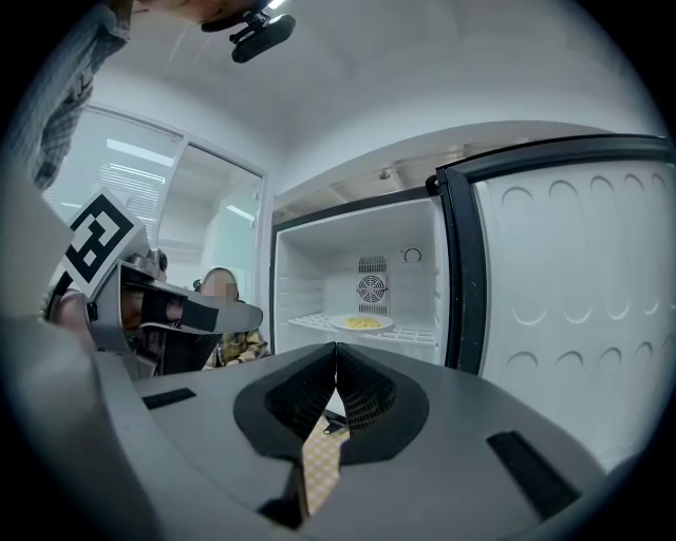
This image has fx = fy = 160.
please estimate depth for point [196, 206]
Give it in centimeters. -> 119.2 cm
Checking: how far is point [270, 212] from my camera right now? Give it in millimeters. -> 1668 mm
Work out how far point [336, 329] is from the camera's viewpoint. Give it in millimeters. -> 336 mm
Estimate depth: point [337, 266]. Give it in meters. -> 0.540 m
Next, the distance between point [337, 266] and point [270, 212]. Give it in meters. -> 1.489 m
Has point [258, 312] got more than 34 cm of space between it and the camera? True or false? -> False
